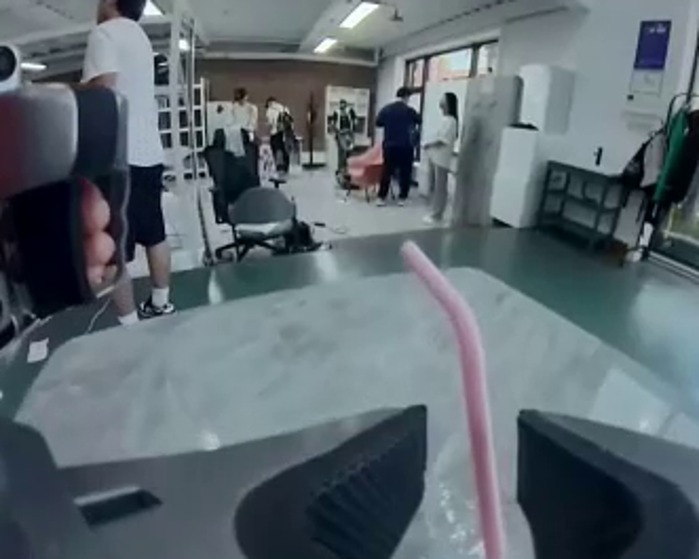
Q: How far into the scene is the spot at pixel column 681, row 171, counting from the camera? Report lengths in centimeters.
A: 128.8 centimeters
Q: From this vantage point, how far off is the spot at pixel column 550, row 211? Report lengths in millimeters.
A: 2746 millimeters
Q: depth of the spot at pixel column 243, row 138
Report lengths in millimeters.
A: 2871 millimeters
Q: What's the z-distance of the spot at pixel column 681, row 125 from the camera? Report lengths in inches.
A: 47.5 inches
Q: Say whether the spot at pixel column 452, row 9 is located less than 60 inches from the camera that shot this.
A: No
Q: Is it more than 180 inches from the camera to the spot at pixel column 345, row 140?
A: Yes
